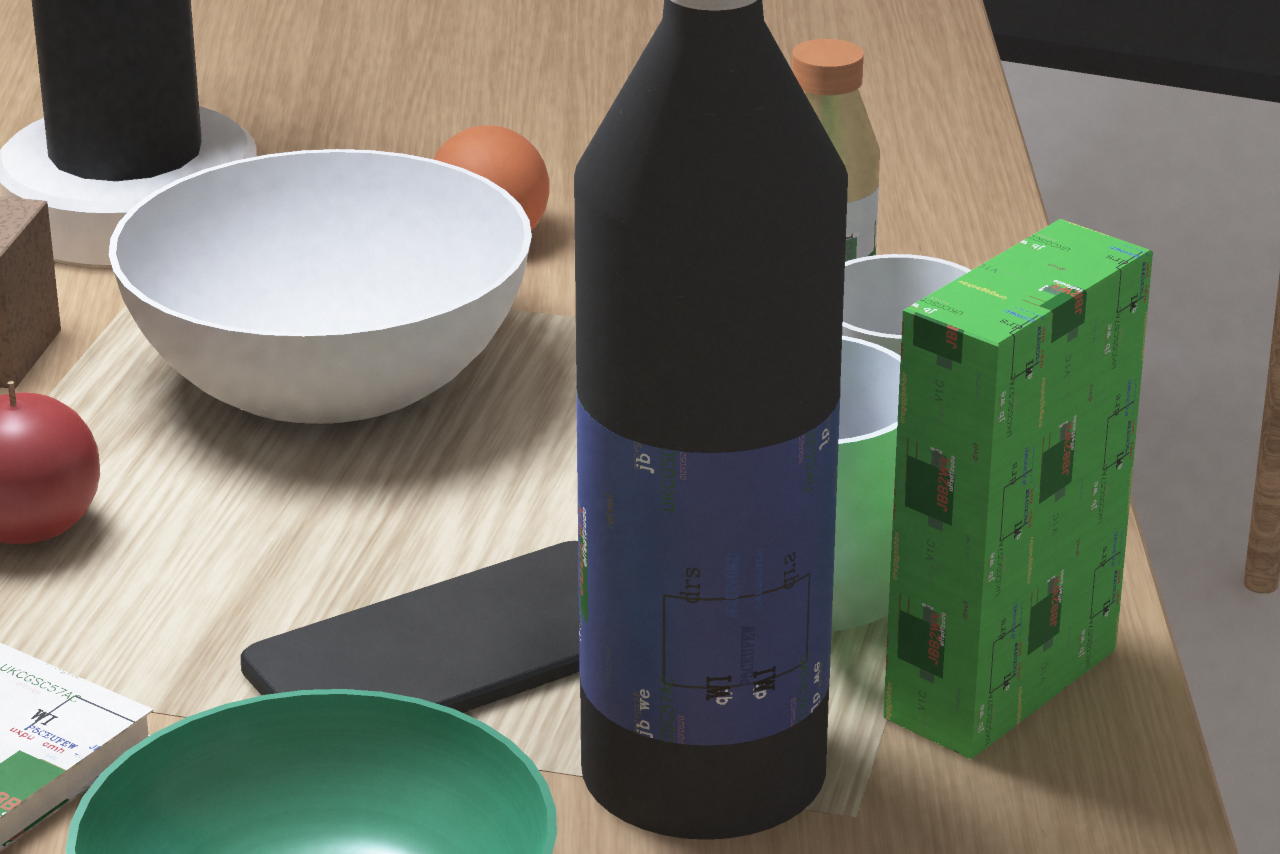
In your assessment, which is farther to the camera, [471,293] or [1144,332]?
[471,293]

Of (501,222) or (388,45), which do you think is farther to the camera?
(388,45)

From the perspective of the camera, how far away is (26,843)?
1.058 metres

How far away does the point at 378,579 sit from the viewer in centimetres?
120.4

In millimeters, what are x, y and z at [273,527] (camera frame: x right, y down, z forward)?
(-148, 41, 1238)

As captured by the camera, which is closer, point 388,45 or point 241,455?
point 241,455

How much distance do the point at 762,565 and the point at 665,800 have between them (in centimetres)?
10.0

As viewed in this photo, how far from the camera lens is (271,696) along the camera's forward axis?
1.058 metres

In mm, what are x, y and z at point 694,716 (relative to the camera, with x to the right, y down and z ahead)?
(18, 98, 1033)

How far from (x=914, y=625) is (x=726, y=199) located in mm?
217

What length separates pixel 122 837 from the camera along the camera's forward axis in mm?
1018

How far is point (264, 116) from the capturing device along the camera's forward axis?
5.222 ft

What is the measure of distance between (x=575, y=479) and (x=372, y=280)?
17.5 centimetres

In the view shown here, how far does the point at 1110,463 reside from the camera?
3.624ft

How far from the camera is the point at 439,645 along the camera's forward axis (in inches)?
45.22

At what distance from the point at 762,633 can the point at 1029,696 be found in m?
0.143

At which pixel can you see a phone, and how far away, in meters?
(440,638), 1.153 meters

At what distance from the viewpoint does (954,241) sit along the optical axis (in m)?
1.464
